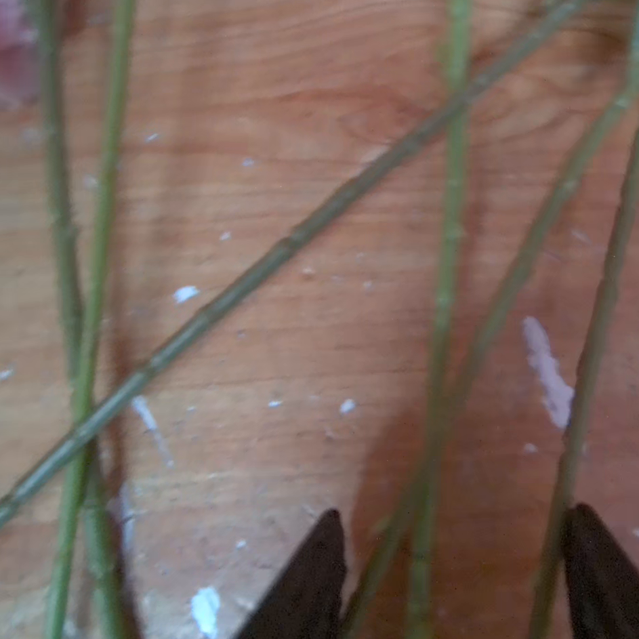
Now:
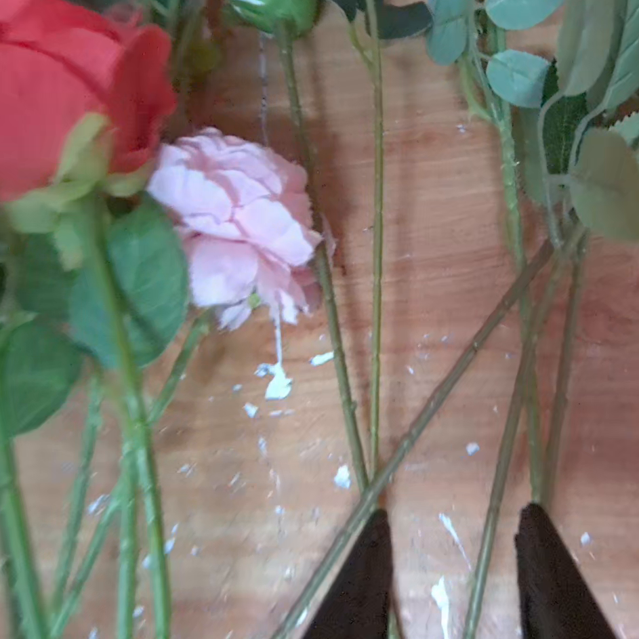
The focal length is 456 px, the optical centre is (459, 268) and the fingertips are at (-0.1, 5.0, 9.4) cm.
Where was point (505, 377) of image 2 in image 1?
[249, 192]
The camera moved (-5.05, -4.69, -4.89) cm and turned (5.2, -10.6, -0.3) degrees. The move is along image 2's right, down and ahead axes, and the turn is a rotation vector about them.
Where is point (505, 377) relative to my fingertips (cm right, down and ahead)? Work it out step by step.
In image 1: (249, 192)
Lens distortion: small
Without the rotation = (249, 192) rotated by (-5.2, 10.6, 0.3) degrees = (346, 237)
Parallax in x = 346 - 505 = -159 px
Pixels from centre = 346 - 459 = -113 px
Depth = (focal length × move right - pixels from centre × move ahead) / parallax = (456 × (-5.05) - (-113) × (-4.89)) / (-159) = (-2302.8 - 552.57) / (-159) = -2855.37 / (-159) = 18.0 cm
Right of the camera ≈ 1.8 cm
Down from the camera ≈ 4.0 cm
Offset = (right, down, depth) - fingertips = (1.8, 4.0, 18.0) - (-0.1, 5.0, 9.4) = (1.9, -1.0, 8.6) cm
Between the fingers? no
